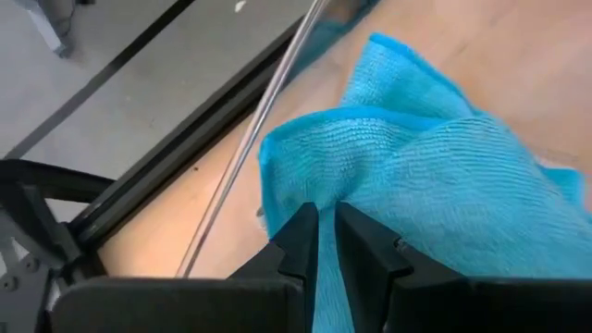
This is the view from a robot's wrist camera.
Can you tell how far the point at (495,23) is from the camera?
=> The depth is 19.3 cm.
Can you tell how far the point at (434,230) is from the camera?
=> The depth is 11.8 cm.
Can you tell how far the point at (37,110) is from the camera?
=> The depth is 142.2 cm.
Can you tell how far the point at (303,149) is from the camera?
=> The depth is 11.9 cm.
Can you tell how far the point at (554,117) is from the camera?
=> The depth is 17.4 cm.
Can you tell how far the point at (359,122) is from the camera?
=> The depth is 11.9 cm.
